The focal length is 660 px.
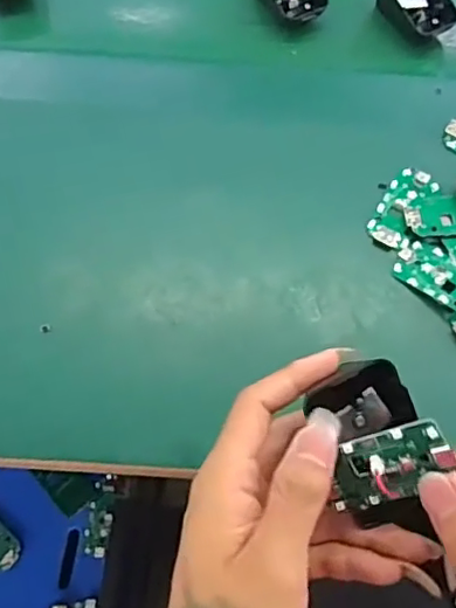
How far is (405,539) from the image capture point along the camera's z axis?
0.929 ft

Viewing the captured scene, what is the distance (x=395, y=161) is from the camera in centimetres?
44.7

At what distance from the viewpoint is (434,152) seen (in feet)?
1.47

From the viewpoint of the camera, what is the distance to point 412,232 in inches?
16.58

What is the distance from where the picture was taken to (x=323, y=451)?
269 millimetres

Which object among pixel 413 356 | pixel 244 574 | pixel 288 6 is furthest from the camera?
pixel 288 6

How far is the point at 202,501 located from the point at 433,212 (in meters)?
0.26

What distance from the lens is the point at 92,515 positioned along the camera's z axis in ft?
1.88

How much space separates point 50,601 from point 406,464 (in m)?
0.39

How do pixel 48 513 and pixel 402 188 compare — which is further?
pixel 48 513

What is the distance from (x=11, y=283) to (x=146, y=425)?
0.13 m

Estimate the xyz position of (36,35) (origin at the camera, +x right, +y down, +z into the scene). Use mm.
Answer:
(-155, -220, 535)

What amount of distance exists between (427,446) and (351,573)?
7.2cm

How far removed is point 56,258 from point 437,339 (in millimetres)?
245

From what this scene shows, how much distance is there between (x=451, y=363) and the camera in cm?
40.0

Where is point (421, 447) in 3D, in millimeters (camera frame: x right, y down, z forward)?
(77, 56, 260)

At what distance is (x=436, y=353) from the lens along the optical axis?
15.81 inches

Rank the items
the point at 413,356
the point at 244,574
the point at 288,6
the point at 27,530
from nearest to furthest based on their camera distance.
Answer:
the point at 244,574 → the point at 413,356 → the point at 288,6 → the point at 27,530

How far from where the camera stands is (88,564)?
0.56 meters

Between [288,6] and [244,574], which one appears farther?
[288,6]

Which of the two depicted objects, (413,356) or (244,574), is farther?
(413,356)

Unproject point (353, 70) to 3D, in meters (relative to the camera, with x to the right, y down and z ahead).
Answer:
(0.098, -0.182, 0.498)

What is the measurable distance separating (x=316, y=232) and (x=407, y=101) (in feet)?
0.44
